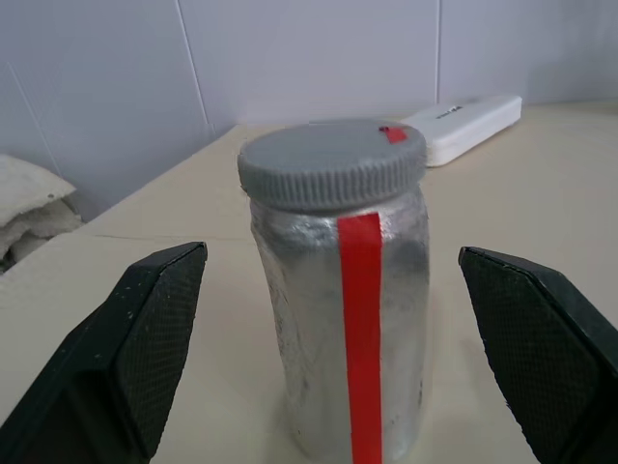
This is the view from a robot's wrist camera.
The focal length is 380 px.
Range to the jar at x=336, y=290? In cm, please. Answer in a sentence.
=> From the viewpoint of this photo, the jar at x=336, y=290 is 9.2 centimetres away.
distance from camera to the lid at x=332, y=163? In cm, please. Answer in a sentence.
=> From the lens, the lid at x=332, y=163 is about 7.8 centimetres away.
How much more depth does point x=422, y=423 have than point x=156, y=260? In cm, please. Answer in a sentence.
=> The distance from the camera to point x=422, y=423 exceeds that to point x=156, y=260 by 6.4 centimetres.
